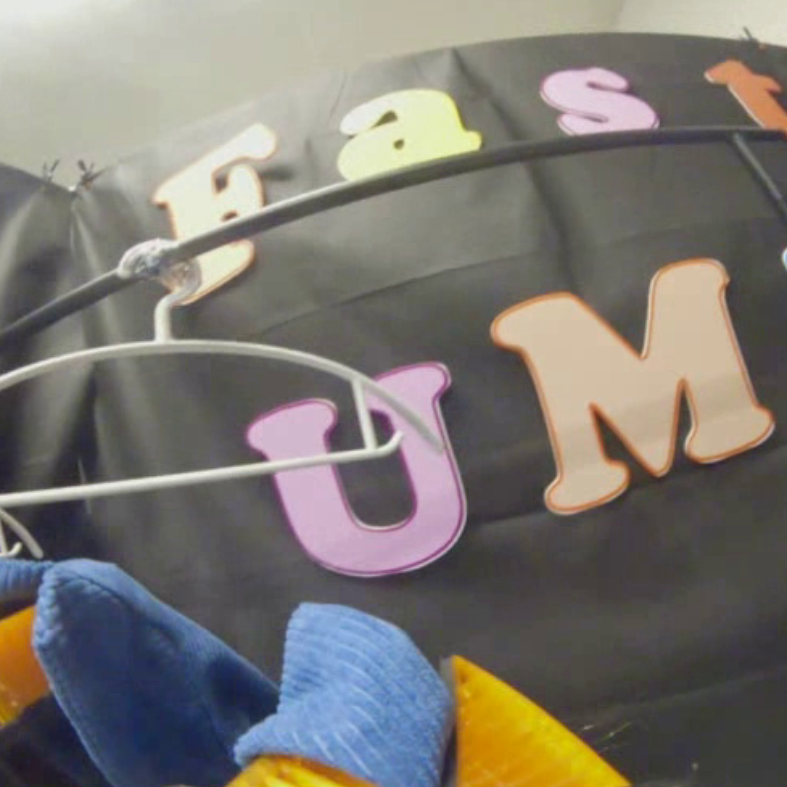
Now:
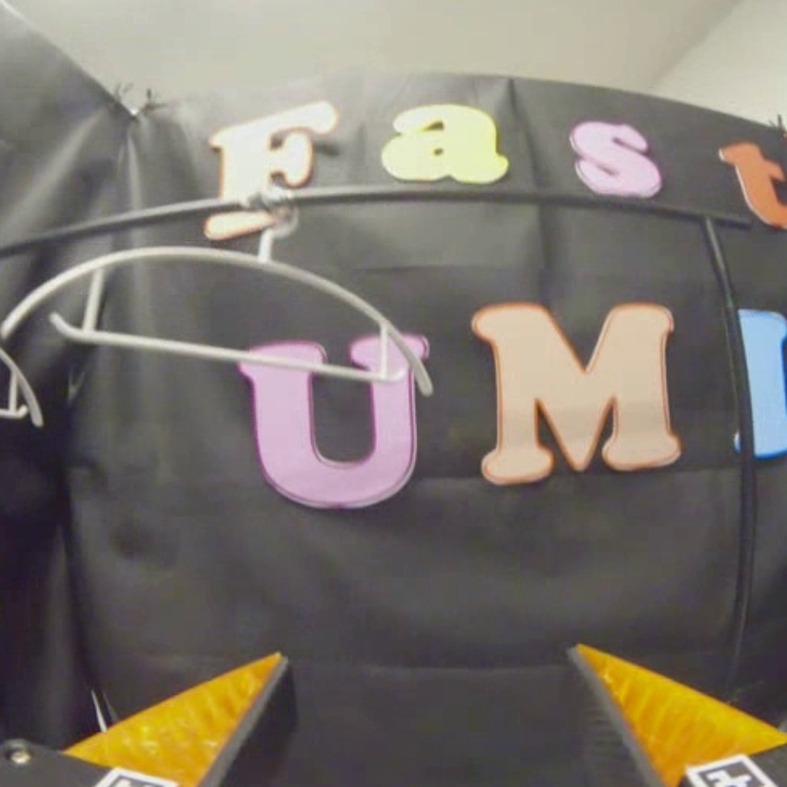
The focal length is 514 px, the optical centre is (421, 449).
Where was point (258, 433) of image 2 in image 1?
[286, 510]
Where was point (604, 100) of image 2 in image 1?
[563, 47]
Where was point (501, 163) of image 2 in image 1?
[472, 139]
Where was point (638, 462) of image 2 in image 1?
[728, 449]
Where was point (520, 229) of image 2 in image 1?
[518, 207]
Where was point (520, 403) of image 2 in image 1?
[573, 414]
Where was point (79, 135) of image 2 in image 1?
[14, 229]
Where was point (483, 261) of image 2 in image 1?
[486, 255]
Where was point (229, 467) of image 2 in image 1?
[268, 549]
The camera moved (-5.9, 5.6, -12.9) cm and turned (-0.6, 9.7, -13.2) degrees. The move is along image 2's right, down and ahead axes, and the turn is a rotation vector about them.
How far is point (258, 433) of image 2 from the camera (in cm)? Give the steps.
In image 1: (286, 510)
Lens distortion: too large to triangulate
Depth by eye ≈ 80.6 cm
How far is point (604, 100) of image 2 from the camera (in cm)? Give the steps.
In image 1: (563, 47)
Lens distortion: too large to triangulate
Depth by eye ≈ 91.6 cm
